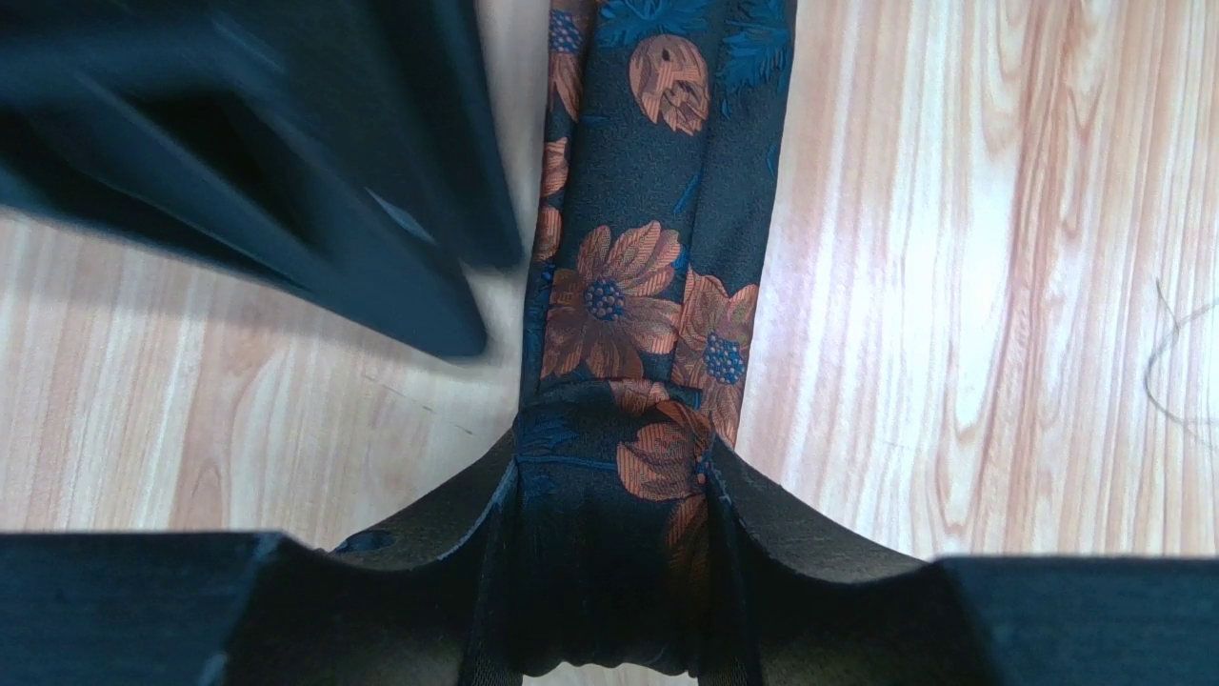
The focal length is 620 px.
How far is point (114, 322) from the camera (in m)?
0.158
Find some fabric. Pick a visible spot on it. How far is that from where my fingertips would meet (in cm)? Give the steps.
Where the fingertips would meet: pixel (614, 428), depth ≈ 14.9 cm
Fabric: pixel (670, 68), depth ≈ 13.9 cm
Forward = object depth - fingertip depth = 13.9 - 14.9 = -1.0 cm
Right of the fingertips ≈ 1.3 cm
Down from the fingertips ≈ -8.2 cm
Total distance = √(forward² + right² + down²) = √((-1.0)² + 1.3² + (-8.2)²) = 8.4 cm
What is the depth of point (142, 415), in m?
0.157
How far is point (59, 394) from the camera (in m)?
0.157
